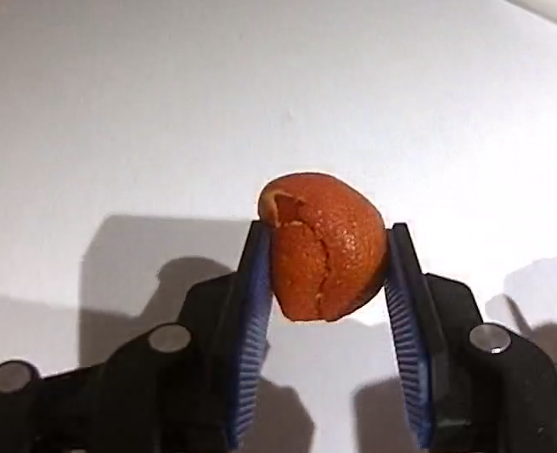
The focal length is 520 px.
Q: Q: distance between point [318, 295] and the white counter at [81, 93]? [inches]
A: Close to 8.7 inches.
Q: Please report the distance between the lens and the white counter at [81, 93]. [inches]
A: Its depth is about 10.9 inches.
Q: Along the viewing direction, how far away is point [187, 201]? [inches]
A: 9.6 inches.
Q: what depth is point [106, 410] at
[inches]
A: It's roughly 2.8 inches from the lens.
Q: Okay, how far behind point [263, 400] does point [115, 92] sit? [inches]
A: Just about 3.0 inches.
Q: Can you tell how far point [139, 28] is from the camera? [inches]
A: About 11.9 inches.
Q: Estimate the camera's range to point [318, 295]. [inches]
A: It's 4.4 inches away.
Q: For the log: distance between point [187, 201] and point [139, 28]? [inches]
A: I get 5.2 inches.
